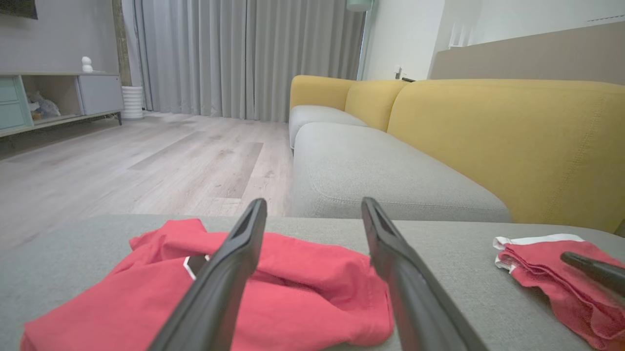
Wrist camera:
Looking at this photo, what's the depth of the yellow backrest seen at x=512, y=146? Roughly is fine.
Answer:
approx. 702 millimeters
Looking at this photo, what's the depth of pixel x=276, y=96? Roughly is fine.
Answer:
approx. 3421 millimeters
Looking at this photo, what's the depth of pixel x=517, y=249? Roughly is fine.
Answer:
approx. 283 millimeters
